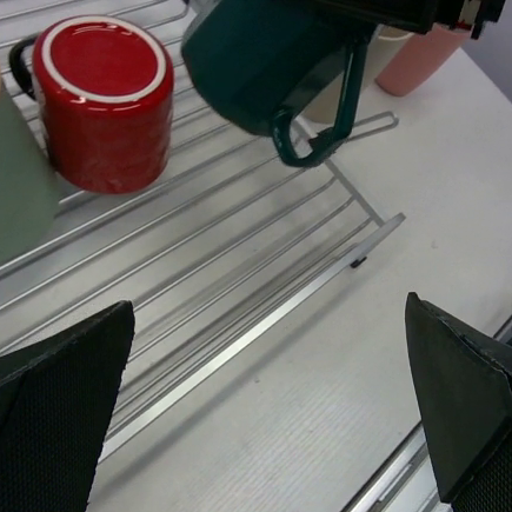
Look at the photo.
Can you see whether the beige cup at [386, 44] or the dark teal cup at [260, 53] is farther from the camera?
The beige cup
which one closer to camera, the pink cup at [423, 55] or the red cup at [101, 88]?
The red cup
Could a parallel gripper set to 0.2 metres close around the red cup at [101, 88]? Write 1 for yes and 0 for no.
1
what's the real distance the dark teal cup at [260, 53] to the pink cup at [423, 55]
32.0 centimetres
